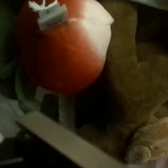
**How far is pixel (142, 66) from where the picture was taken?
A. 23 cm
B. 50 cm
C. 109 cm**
A

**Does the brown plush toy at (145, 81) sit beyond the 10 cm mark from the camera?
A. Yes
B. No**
A

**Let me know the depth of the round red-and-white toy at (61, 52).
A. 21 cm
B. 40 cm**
A

